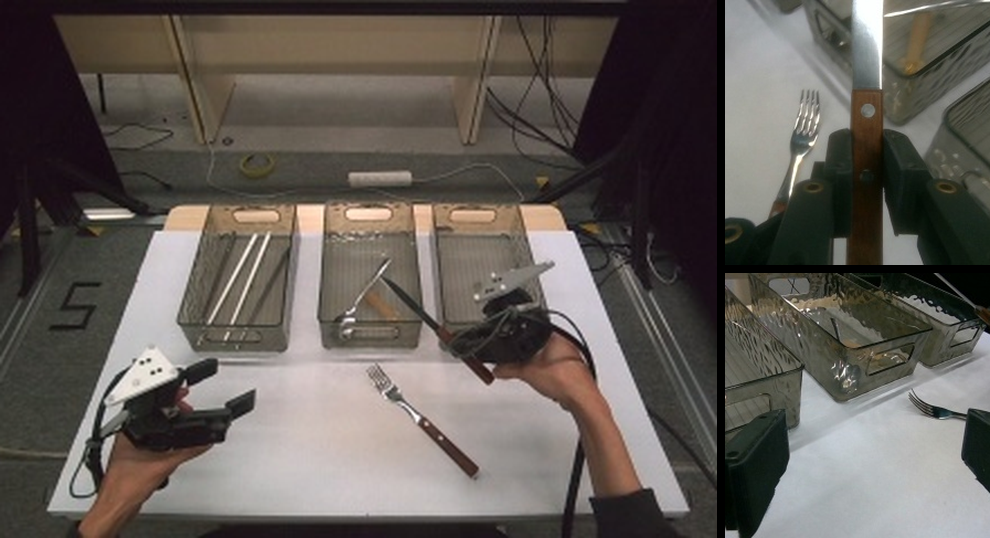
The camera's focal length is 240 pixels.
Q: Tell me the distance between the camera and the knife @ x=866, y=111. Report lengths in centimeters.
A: About 8.7 centimeters.
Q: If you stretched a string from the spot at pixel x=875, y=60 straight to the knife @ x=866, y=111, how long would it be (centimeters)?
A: About 2.2 centimeters.
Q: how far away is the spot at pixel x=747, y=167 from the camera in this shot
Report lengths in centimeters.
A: About 21.8 centimeters.
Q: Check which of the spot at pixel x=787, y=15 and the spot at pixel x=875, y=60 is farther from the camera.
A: The spot at pixel x=787, y=15.
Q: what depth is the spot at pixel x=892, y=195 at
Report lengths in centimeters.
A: About 7.6 centimeters.
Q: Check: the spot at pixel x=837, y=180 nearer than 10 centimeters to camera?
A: Yes.
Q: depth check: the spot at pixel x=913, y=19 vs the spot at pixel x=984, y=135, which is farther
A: The spot at pixel x=913, y=19.
